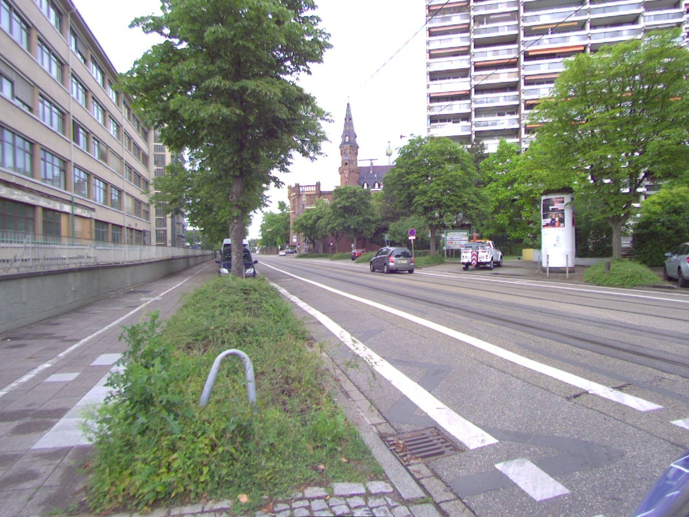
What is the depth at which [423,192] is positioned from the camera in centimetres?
3389

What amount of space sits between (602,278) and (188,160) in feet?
69.5

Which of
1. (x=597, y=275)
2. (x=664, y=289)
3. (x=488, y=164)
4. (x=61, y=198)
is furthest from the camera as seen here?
(x=488, y=164)

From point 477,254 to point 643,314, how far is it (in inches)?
728

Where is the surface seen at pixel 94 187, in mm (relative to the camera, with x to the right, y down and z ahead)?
(-26897, -7360, 45753)

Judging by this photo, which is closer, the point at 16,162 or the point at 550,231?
the point at 550,231

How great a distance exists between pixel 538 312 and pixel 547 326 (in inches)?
67.7

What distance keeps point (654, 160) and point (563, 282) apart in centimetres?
674

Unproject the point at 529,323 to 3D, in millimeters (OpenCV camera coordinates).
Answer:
(3366, 1129, 7801)

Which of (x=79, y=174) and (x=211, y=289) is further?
(x=79, y=174)

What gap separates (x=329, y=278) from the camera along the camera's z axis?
68.6 ft

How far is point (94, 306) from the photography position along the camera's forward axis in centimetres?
1082

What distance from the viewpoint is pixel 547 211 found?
21967 mm

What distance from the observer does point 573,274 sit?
20.0 meters

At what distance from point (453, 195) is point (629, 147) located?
623 inches

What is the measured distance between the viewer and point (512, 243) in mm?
45043

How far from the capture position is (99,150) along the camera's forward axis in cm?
4345

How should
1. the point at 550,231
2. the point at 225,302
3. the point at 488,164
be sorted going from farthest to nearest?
the point at 488,164 → the point at 550,231 → the point at 225,302

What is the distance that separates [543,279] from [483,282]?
3.45 metres

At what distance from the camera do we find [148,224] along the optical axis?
68.4 meters

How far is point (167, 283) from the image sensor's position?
1873 cm

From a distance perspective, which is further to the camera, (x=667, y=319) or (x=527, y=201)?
(x=527, y=201)

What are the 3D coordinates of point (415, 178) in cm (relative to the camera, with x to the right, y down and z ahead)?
(573, -619, 3445)
